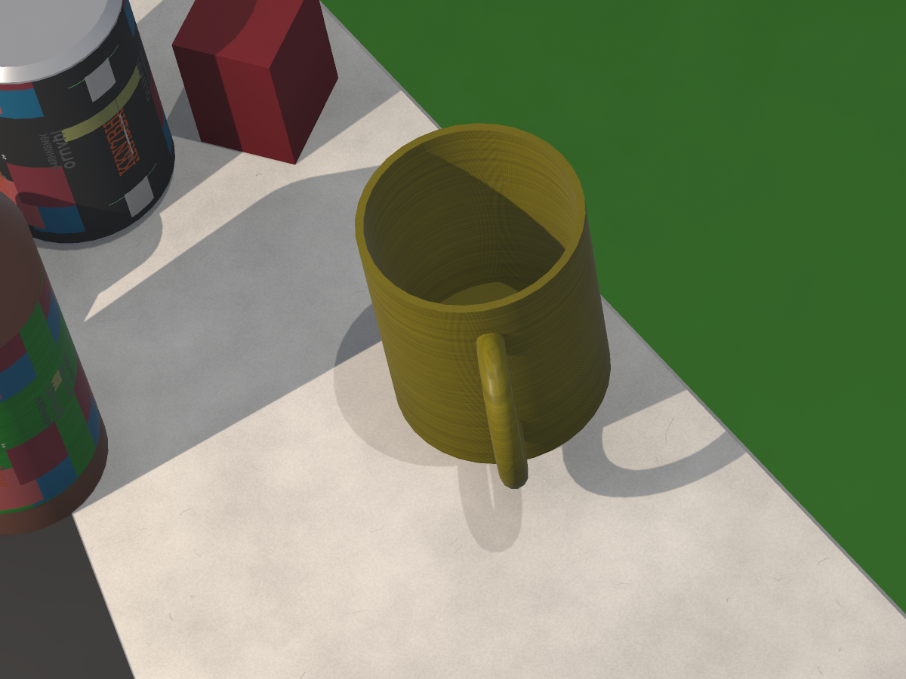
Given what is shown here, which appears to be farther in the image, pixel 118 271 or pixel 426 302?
pixel 118 271

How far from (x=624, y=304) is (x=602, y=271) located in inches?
1.16

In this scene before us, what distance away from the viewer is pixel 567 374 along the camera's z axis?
1298mm

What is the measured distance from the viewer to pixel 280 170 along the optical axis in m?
1.413

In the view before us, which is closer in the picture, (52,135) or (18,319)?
(18,319)

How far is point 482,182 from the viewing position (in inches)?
51.73

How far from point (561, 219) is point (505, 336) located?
69 mm

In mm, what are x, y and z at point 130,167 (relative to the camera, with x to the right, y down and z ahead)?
(-122, -65, 1379)

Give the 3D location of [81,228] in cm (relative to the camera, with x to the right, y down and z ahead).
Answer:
(-14.2, -4.2, 139.2)

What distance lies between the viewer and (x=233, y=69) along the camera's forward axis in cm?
137.3

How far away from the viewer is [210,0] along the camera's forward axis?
1385 millimetres

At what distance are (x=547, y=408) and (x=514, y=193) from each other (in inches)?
3.11

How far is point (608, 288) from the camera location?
7.606 ft

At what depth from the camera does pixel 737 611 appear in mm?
1281

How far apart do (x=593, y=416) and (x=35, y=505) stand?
0.672 ft

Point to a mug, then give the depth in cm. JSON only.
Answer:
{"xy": [481, 249], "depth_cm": 134.8}

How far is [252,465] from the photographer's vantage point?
134.0 cm

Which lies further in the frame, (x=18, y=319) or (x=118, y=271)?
(x=118, y=271)
